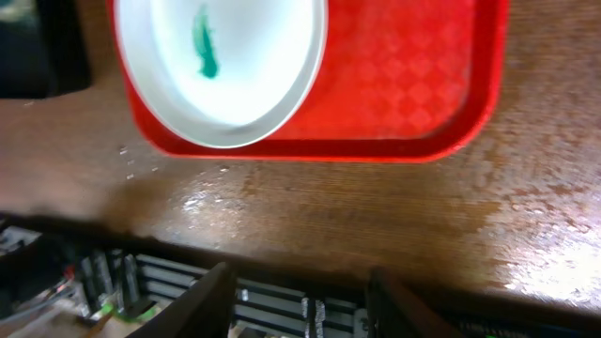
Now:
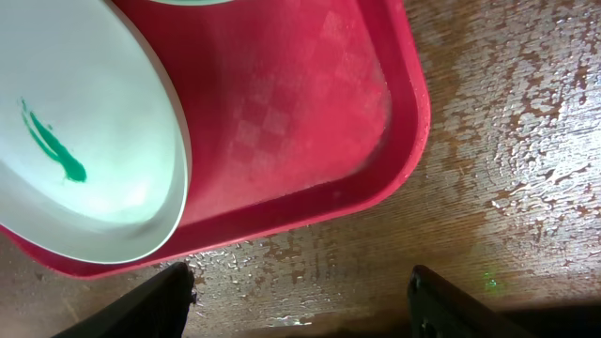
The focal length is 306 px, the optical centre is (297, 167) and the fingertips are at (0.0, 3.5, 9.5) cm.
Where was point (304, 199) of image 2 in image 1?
[374, 145]
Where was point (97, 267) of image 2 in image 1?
[188, 145]
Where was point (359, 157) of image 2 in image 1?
[428, 127]
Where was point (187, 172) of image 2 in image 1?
[302, 97]
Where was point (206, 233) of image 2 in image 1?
[280, 148]
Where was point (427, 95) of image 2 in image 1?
[495, 100]
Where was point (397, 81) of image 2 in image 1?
[478, 82]
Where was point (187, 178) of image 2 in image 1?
[299, 102]
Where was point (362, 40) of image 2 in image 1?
[465, 45]
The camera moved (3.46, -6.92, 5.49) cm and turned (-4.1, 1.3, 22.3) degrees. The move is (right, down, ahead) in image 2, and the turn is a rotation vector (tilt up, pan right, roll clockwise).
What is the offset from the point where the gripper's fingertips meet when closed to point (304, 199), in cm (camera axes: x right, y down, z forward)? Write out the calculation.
In image 1: (374, 145)
Lens distortion: small
With the camera's turn undone = (374, 145) rotated by (4.1, -1.3, -22.3) degrees = (349, 97)
Parallax in y = 97 - 199 = -102 px
Pixels from centre = 97 - 167 = -70 px
Depth = (focal length × move down - pixels from centre × move ahead) / parallax = (306 × (-6.92) - (-70) × 5.49) / (-102) = (-2117.52 - (-384.3)) / (-102) = -1733.22 / (-102) = 17.0 cm
Right of the camera = (x - centre x) × depth / focal length = (304 - 297) × 17.0 / 306 = 0.4 cm
Down from the camera = (y - centre y) × depth / focal length = (199 - 167) × 17.0 / 306 = 1.8 cm
Offset = (right, down, depth) - fingertips = (0.4, 1.8, 17.0) - (0.0, 3.5, 9.5) = (0.4, -1.7, 7.5) cm
If I closed now, would that point be between the fingertips? no
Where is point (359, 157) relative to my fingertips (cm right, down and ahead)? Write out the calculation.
In image 1: (428, 127)
Lens distortion: small
With the camera's turn undone = (428, 127) rotated by (4.1, -1.3, -22.3) degrees = (393, 59)
Parallax in y = 59 - 157 = -98 px
Pixels from centre = 59 - 167 = -108 px
Depth = (focal length × move down - pixels from centre × move ahead) / parallax = (306 × (-6.92) - (-108) × 5.49) / (-98) = (-2117.52 - (-592.92)) / (-98) = -1524.6 / (-98) = 15.6 cm
Right of the camera = (x - centre x) × depth / focal length = (359 - 297) × 15.6 / 306 = 3.2 cm
Down from the camera = (y - centre y) × depth / focal length = (157 - 167) × 15.6 / 306 = -0.5 cm
Offset = (right, down, depth) - fingertips = (3.2, -0.5, 15.6) - (0.0, 3.5, 9.5) = (3.2, -4.0, 6.1) cm
If I closed now, would that point be between the fingertips? no
